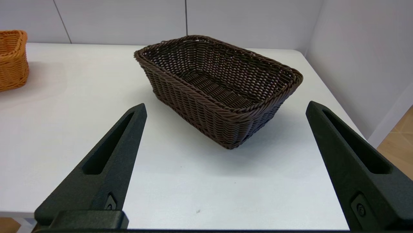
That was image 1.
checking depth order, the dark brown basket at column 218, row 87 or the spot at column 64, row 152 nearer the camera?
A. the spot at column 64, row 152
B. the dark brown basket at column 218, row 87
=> A. the spot at column 64, row 152
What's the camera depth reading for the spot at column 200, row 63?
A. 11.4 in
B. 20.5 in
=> B. 20.5 in
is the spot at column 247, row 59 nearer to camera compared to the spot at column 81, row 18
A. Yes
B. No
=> A. Yes
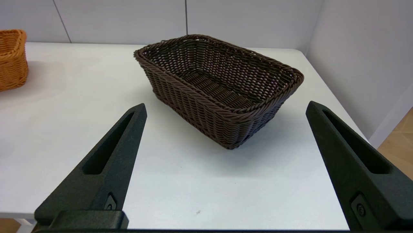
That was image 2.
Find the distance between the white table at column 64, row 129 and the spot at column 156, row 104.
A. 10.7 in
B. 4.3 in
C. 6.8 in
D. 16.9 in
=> C. 6.8 in
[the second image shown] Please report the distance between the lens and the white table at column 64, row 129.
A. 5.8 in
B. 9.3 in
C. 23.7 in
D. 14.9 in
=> D. 14.9 in
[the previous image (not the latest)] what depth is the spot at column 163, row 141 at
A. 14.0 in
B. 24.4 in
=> A. 14.0 in
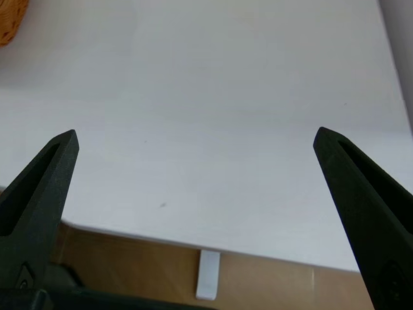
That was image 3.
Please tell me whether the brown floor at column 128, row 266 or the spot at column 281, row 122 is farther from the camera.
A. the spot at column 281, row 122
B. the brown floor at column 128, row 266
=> B. the brown floor at column 128, row 266
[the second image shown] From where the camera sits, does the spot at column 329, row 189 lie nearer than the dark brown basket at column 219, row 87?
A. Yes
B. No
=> A. Yes
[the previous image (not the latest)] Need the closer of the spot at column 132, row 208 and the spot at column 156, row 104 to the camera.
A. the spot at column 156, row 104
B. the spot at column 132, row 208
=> B. the spot at column 132, row 208
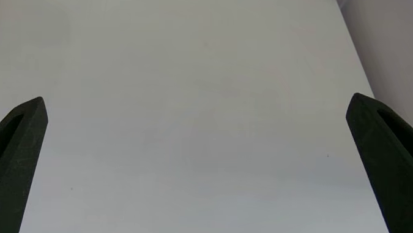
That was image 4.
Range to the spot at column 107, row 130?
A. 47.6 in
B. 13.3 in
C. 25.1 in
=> B. 13.3 in
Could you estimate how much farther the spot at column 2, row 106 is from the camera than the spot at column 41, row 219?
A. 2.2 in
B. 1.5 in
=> A. 2.2 in
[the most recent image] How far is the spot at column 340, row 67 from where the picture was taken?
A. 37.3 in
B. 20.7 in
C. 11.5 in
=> B. 20.7 in
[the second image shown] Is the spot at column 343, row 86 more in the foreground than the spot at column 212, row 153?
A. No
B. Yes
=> A. No
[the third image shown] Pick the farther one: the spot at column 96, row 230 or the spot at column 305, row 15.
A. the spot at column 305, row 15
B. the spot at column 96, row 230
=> A. the spot at column 305, row 15
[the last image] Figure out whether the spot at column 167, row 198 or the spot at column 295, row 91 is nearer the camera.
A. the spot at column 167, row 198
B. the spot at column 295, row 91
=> A. the spot at column 167, row 198
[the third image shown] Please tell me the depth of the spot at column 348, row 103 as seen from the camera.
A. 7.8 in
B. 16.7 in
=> B. 16.7 in
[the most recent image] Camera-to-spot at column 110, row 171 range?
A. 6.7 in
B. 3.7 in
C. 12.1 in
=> C. 12.1 in
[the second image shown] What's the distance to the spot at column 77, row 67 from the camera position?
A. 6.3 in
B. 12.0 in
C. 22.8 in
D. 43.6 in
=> C. 22.8 in
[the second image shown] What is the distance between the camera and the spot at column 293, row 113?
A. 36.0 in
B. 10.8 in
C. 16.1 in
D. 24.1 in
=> C. 16.1 in
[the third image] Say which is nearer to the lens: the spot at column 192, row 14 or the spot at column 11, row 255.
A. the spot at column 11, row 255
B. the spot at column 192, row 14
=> A. the spot at column 11, row 255
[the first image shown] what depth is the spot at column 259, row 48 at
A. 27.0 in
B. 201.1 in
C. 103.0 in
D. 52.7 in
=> A. 27.0 in
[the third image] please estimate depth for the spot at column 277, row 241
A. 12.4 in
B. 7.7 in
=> A. 12.4 in
